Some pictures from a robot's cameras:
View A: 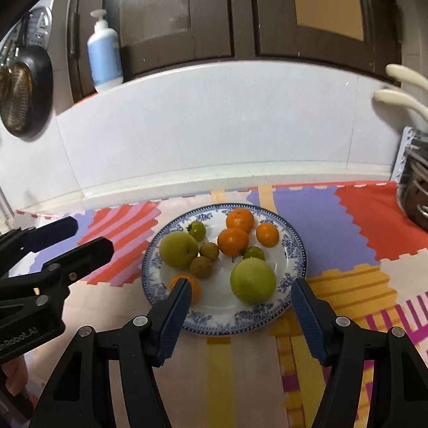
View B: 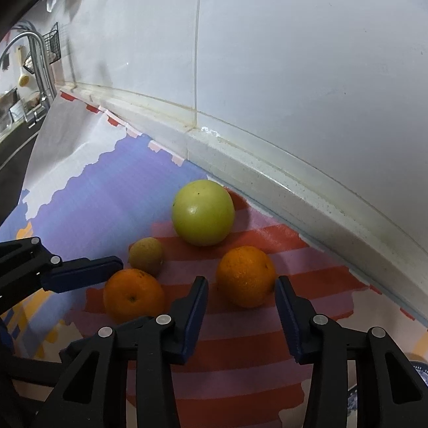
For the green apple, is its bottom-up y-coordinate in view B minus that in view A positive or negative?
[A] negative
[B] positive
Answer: B
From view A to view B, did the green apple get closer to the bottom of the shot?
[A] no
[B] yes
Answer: A
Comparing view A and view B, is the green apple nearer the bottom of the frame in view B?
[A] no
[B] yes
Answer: A
